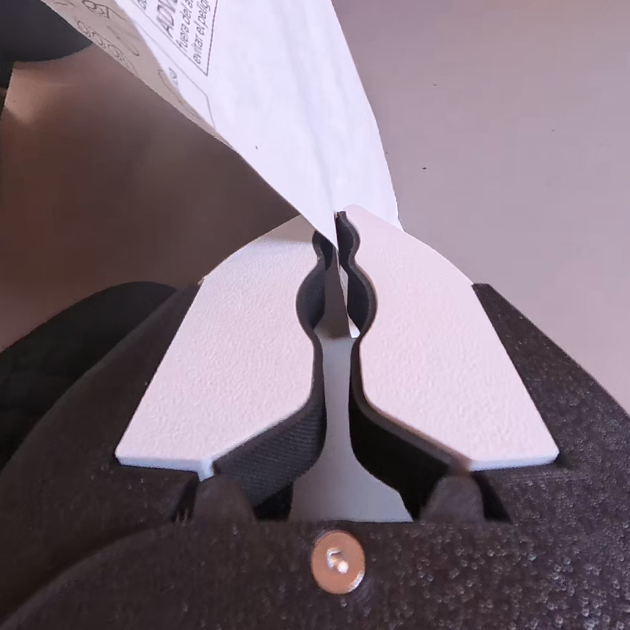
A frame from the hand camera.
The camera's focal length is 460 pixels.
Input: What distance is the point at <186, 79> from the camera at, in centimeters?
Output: 7.3 centimeters
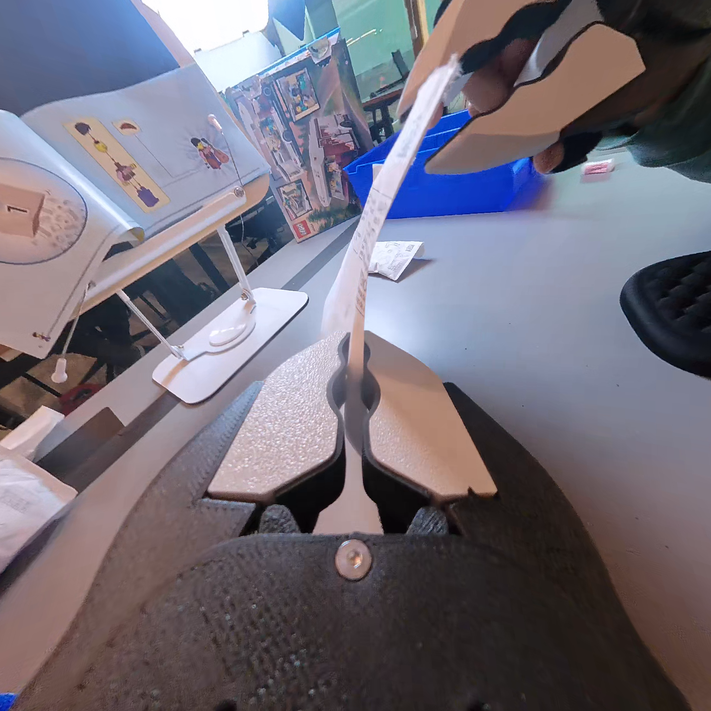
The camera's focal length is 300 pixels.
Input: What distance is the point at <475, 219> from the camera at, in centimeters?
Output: 45.6 centimeters
